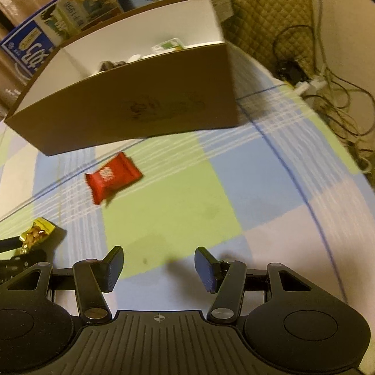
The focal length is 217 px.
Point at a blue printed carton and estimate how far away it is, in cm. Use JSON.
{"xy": [30, 49], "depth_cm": 32.9}
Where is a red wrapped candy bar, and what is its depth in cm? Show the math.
Pixel: (112, 177)
Edges: (90, 191), (133, 163)
Size in the image = sqrt((133 - 90)**2 + (191 - 163)**2) = 51 px
Physical size ~ 6.6 cm
Depth = focal length * physical size / size in the image = 217 * 6.6 / 51 = 28.1 cm
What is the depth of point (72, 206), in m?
0.30
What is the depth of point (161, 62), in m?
0.17
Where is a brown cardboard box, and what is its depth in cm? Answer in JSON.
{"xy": [131, 112], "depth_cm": 24.8}
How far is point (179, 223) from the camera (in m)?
0.23
